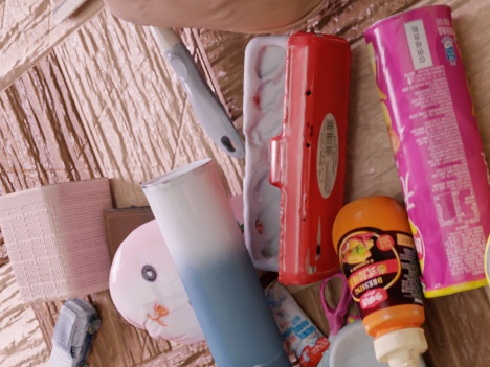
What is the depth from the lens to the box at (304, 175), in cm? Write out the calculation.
Edge pixels: (299, 33), (289, 286)
Real size across the line of sight ≈ 21.1 cm
Size in pixels = √((299 − 289)² + (286 − 33)²) = 253 px
Focal length ≈ 960 px
Distance from the camera = focal length × real size ÷ size in pixels = 960 × 21.1 ÷ 253 = 80.1 cm
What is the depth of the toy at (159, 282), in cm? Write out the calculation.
Edge pixels: (140, 225), (189, 344)
Real size across the line of sight ≈ 11.8 cm
Size in pixels = √((189 − 140)² + (344 − 225)²) = 129 px
Distance from the camera = focal length × real size ÷ size in pixels = 960 × 11.8 ÷ 129 = 87.8 cm
